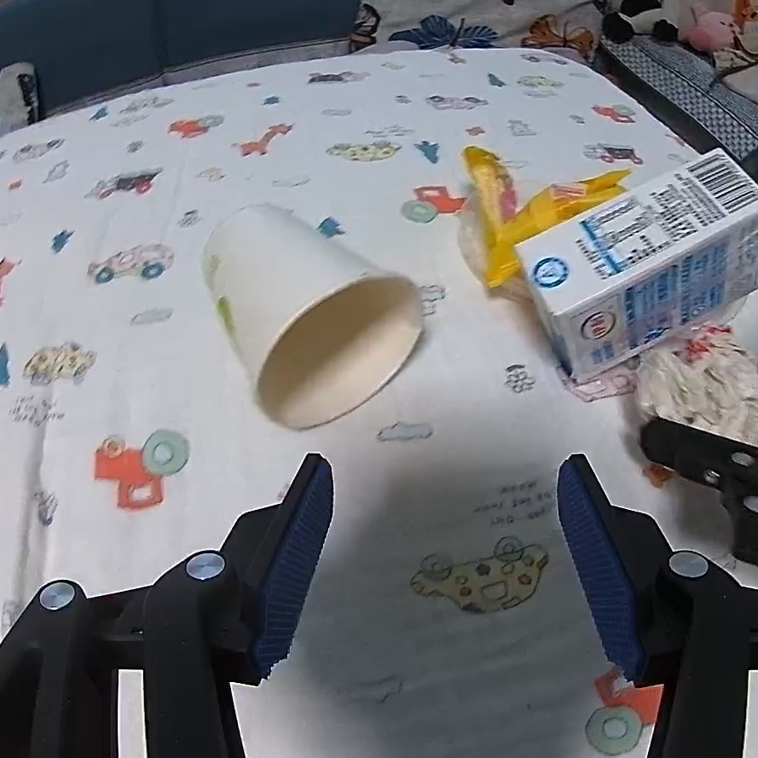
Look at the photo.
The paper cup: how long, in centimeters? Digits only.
9.6
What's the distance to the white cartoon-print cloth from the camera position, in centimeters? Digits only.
20.1
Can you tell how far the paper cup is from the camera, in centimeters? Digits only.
20.2
